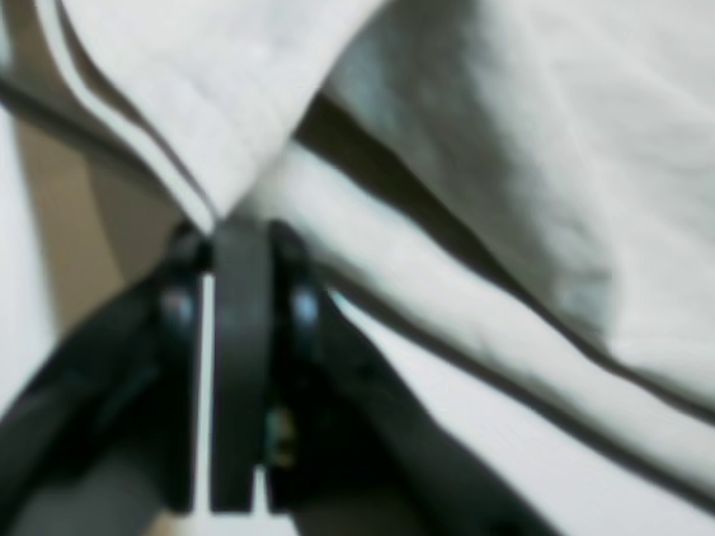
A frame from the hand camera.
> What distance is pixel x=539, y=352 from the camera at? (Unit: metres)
0.181 m
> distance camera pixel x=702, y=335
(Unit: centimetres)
20.1 cm
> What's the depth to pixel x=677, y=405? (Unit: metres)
0.196 m
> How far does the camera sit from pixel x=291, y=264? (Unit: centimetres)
10.4 cm
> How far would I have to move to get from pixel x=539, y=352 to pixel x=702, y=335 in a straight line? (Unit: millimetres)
49 mm
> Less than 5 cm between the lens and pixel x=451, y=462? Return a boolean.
false
